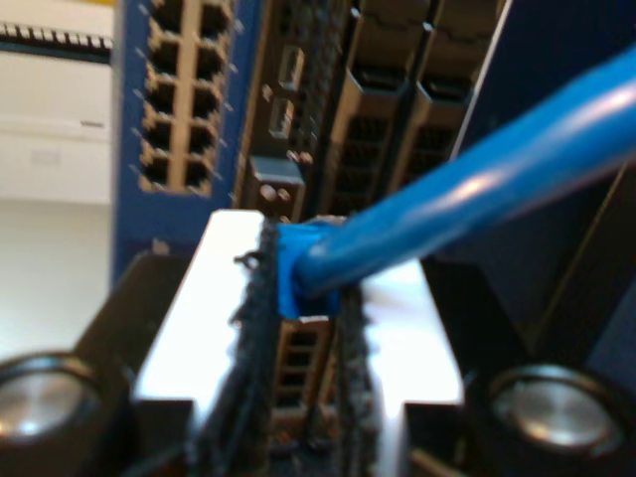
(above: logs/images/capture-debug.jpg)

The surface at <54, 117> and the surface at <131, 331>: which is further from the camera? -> The surface at <54, 117>.
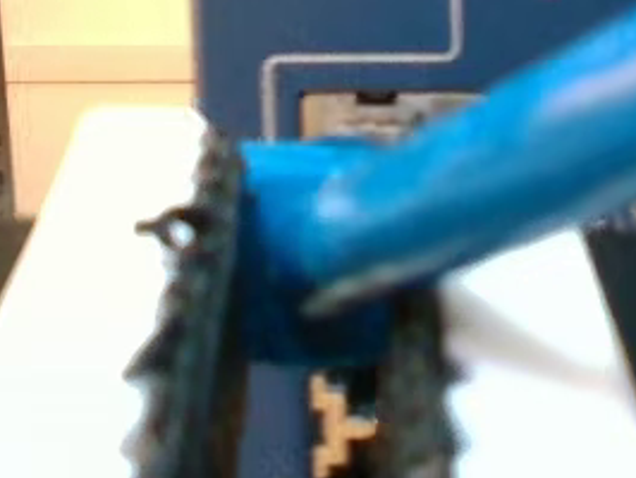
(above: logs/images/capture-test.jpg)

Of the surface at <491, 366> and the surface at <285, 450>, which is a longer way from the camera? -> The surface at <285, 450>.
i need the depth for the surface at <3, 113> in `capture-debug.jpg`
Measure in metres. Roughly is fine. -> About 2.9 m.
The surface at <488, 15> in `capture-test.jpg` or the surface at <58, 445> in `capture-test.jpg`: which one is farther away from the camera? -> The surface at <488, 15> in `capture-test.jpg`.
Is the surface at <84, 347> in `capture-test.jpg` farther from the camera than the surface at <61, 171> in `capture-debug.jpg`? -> No.
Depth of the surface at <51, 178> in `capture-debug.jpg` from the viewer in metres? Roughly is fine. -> About 3.0 m.
